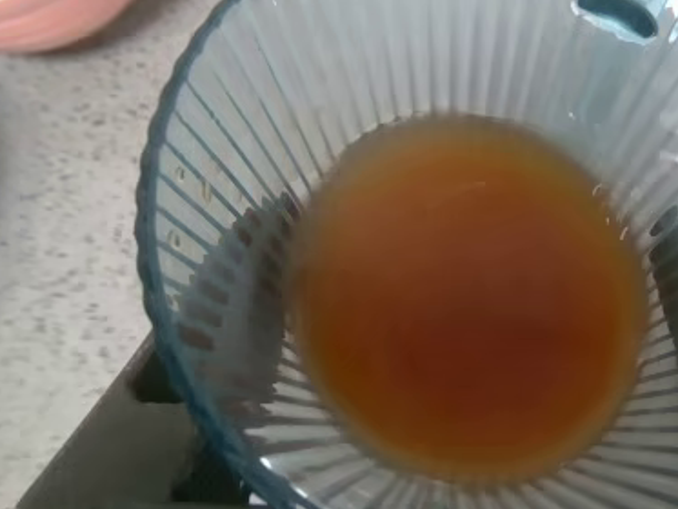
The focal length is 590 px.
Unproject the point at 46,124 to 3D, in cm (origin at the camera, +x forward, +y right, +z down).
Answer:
(30.9, -14.1, -6.3)

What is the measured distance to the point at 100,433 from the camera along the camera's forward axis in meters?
0.078

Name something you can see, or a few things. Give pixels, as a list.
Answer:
- liquid (469, 291)

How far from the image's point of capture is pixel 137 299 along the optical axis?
0.280 m

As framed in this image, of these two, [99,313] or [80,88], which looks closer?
[99,313]

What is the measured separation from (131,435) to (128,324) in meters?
0.210

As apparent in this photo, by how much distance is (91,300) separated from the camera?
0.925 feet

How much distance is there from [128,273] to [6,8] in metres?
0.115

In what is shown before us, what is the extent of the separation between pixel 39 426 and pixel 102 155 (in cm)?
12.5

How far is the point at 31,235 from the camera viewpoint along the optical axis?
0.294 metres

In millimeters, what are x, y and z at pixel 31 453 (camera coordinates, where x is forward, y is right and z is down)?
(267, -127, 84)

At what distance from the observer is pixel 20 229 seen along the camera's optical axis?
295 millimetres

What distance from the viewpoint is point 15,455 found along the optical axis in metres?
0.267

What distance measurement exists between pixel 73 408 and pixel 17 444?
2.6 cm

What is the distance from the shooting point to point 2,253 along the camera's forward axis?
0.962ft

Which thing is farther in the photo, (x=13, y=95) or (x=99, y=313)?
(x=13, y=95)

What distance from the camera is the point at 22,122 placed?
0.311 m
